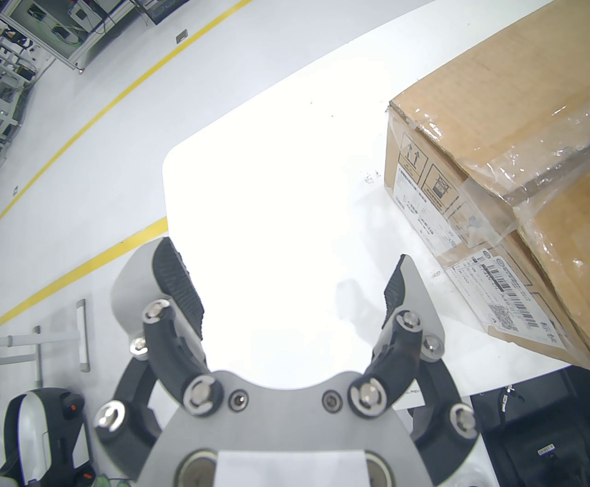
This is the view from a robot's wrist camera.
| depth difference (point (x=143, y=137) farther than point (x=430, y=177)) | 140.0 centimetres |
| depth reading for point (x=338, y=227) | 34.4 centimetres |
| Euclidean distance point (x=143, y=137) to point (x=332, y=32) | 144.5 centimetres |
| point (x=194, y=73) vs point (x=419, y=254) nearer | point (x=419, y=254) |
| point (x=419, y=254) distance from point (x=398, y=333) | 26.2 centimetres |
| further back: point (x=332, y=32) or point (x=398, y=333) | point (x=332, y=32) |
